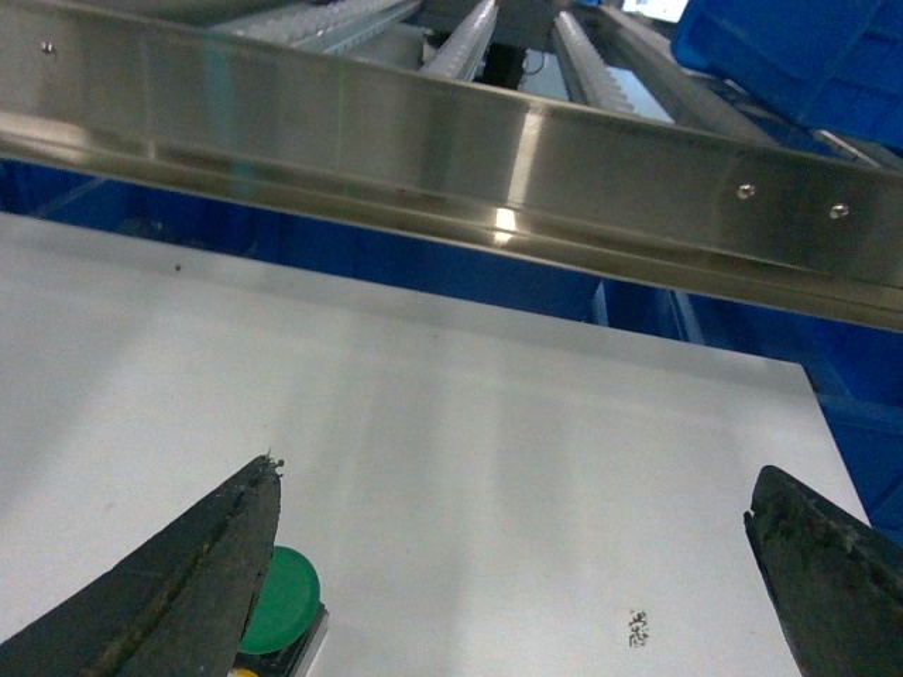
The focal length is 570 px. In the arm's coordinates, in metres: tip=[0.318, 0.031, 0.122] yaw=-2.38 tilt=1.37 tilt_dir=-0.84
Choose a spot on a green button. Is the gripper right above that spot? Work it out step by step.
Green button: pixel (282, 601)
Going straight down, the gripper lands: below the image
Gap right in the image ≈ -0.054 m
Gap up in the image ≈ 0.028 m
Image right, in the arm's axes = (cos(yaw), sin(yaw)) = (cos(-2.38), sin(-2.38)) = (-0.724, -0.690)
Image up, in the arm's axes = (-sin(yaw), cos(yaw)) = (0.690, -0.724)
Move = gap right × image right + gap up × image up = -0.054 × (-0.724, -0.690) + 0.028 × (0.690, -0.724) = (0.058, 0.017) m
Goal = tip + move = (0.318, 0.031) + (0.058, 0.017) = (0.376, 0.048) m
Distance to move = √(0.058² + 0.017²) = 0.060 m
Lined up (within 0.02 m)? 0.060 ≥ 0.02, so no
